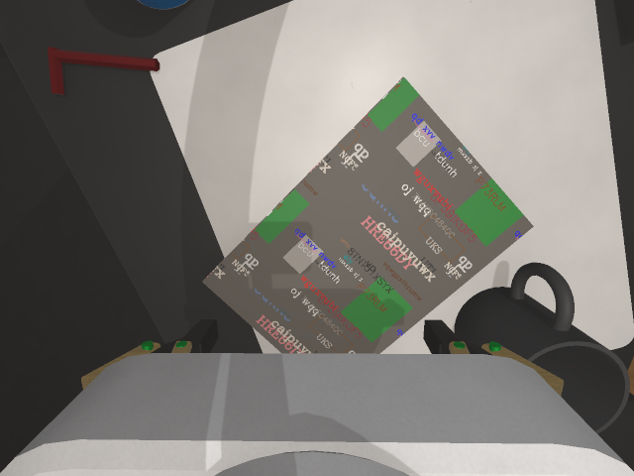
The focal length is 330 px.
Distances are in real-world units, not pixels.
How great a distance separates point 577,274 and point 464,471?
0.985ft

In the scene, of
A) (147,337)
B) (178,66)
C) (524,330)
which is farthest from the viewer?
(147,337)

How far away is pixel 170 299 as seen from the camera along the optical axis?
1.004 feet

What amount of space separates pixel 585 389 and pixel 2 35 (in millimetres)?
522

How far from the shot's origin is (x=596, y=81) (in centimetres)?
25.3

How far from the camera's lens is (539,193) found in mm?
273

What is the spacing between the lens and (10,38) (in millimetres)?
258

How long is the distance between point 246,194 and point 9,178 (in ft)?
3.65

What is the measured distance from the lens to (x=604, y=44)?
24.7 cm

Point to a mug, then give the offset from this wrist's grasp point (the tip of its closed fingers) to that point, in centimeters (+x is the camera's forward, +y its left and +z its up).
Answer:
(538, 334), offset (5.1, -14.7, -1.8)

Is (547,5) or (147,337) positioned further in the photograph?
(147,337)

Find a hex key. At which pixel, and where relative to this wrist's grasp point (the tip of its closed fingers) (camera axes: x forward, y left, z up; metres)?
(92, 59), offset (0.084, 0.175, 0.184)

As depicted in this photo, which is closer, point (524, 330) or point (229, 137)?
point (524, 330)

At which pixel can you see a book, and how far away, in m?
[369,236], 0.271 m

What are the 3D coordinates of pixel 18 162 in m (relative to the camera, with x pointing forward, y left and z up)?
(0.962, 0.880, 0.223)

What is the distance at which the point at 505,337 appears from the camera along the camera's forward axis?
23.4cm

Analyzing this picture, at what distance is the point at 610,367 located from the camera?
0.22 metres

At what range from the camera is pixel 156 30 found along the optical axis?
0.832ft

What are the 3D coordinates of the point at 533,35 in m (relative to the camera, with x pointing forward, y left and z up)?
(0.246, -0.163, 0.153)

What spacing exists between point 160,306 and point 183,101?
18.5 cm
